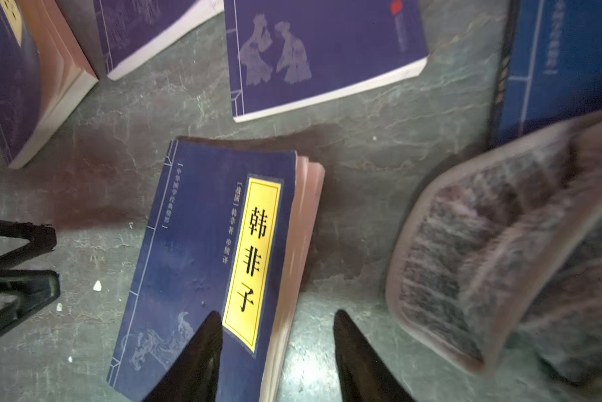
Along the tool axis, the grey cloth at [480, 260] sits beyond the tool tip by 1.0 inches.
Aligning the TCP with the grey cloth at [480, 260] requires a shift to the right.
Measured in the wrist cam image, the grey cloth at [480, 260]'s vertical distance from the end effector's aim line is 0.5 inches up.
